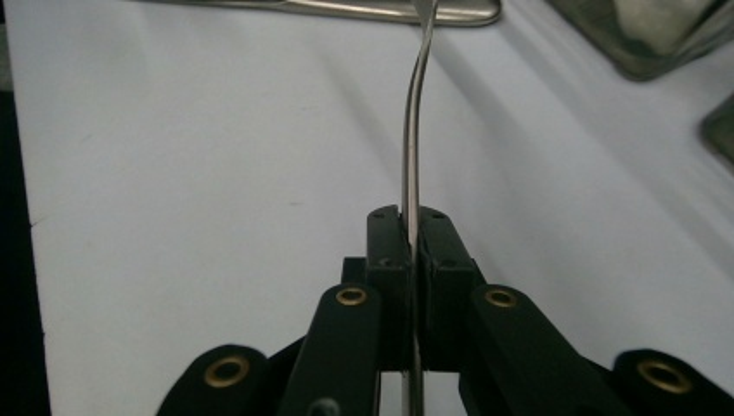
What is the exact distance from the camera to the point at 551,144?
153 mm

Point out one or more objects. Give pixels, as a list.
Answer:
- fork (414,130)

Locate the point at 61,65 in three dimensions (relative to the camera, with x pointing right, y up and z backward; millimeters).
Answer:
(-166, 79, -204)

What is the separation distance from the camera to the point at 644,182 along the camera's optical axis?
14.2 cm

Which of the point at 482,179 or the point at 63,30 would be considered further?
the point at 63,30

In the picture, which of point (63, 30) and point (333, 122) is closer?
point (333, 122)

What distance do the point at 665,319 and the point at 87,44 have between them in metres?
0.30

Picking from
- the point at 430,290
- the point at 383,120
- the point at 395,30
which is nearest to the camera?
the point at 430,290

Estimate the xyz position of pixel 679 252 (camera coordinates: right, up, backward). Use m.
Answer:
(0.110, -0.015, -0.131)

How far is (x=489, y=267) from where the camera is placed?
136 millimetres

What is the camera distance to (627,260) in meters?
0.13

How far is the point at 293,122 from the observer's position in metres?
0.17

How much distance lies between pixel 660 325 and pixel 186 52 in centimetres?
23.8

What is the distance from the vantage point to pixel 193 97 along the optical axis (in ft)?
0.60

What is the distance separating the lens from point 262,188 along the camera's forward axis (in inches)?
6.28

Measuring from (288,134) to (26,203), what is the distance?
4.85 inches

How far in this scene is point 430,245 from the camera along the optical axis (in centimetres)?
8.0

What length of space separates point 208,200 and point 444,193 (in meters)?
0.10
